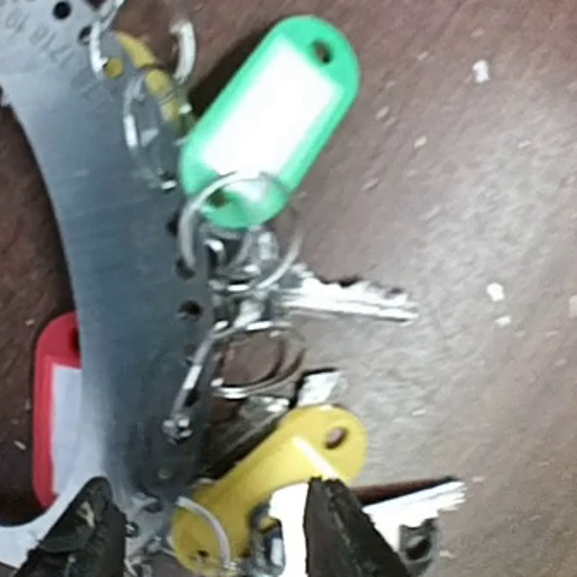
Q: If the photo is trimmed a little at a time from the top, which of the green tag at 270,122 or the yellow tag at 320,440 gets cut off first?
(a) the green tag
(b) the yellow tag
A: a
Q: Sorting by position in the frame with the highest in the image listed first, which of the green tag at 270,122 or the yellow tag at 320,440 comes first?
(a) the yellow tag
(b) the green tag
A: b
